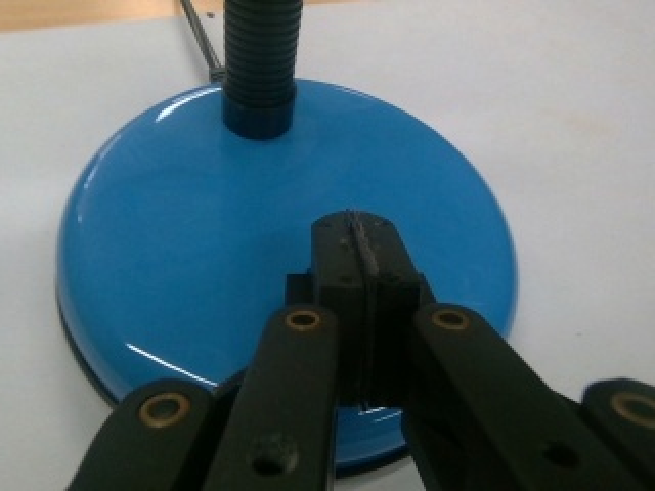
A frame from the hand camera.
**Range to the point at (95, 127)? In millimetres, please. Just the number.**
175

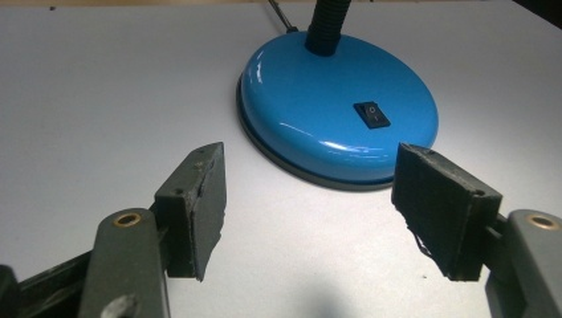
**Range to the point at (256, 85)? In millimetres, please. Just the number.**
182

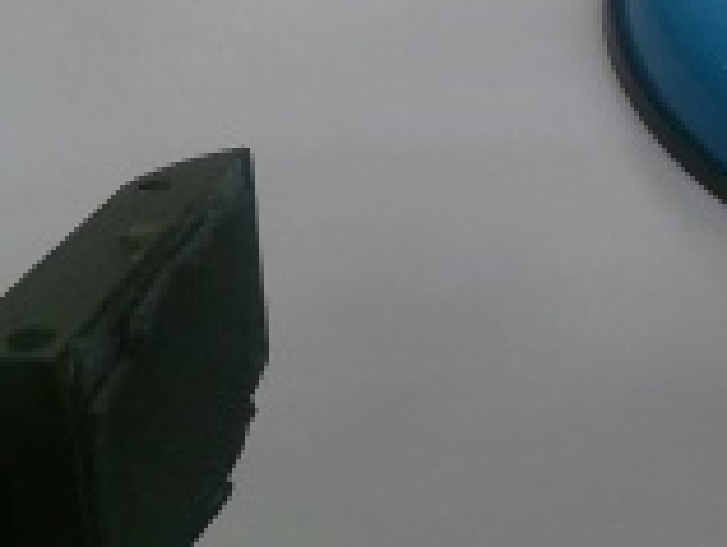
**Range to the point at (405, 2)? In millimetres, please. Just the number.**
238

